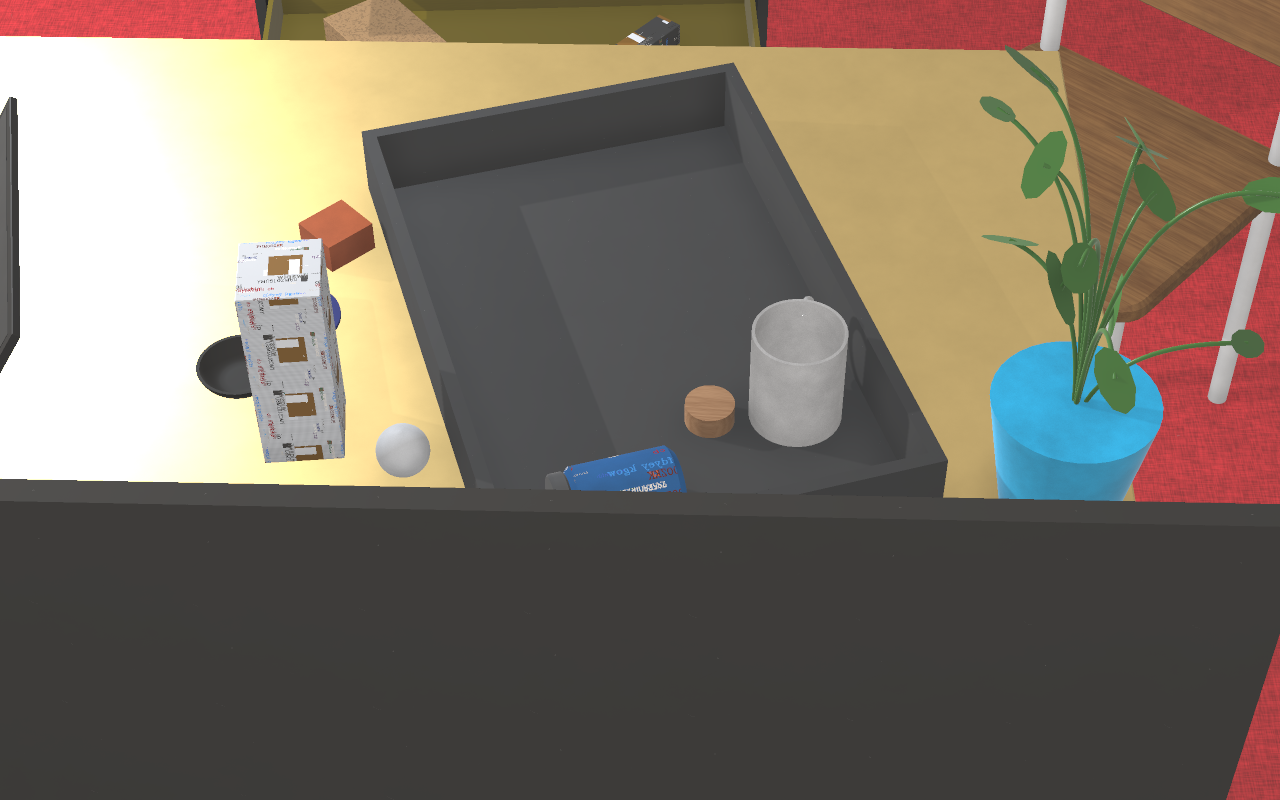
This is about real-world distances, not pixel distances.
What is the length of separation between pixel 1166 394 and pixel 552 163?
4.456 feet

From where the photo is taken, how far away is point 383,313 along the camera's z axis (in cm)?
214.6

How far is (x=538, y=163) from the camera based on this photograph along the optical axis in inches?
90.64

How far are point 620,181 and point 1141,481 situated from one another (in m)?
1.219

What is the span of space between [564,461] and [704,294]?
0.261 m

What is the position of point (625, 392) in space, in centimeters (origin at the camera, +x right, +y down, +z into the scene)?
(-1.4, -0.7, 206.3)

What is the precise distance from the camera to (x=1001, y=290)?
2.163 metres

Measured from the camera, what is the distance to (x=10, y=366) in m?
2.097

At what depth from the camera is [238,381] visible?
207.5 centimetres

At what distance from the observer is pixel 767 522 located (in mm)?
1445

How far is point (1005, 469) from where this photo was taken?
1890 millimetres

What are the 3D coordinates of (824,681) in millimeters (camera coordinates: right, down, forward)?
(132, 202, 1565)

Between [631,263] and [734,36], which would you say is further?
[734,36]

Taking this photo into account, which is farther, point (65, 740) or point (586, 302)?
point (586, 302)

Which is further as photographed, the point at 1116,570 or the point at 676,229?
the point at 676,229

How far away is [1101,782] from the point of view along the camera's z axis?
1.643 metres

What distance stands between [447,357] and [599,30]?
1634mm
